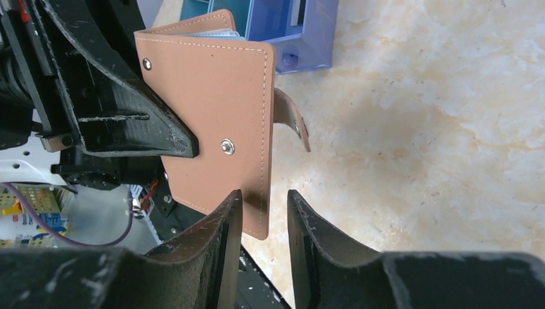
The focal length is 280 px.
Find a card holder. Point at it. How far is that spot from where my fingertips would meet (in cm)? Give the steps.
Where the fingertips would meet: pixel (265, 194), depth ≈ 14.9 cm
Card holder: pixel (209, 74), depth ≈ 13.2 cm
Forward = object depth - fingertip depth = 13.2 - 14.9 = -1.7 cm
Right of the fingertips ≈ -2.6 cm
Down from the fingertips ≈ -6.0 cm
Straight-line distance = sqrt(forward^2 + right^2 + down^2) = sqrt((-1.7)^2 + (-2.6)^2 + (-6.0)^2) = 6.8 cm
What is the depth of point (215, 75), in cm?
13.1
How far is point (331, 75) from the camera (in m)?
0.33
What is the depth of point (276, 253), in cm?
33.9
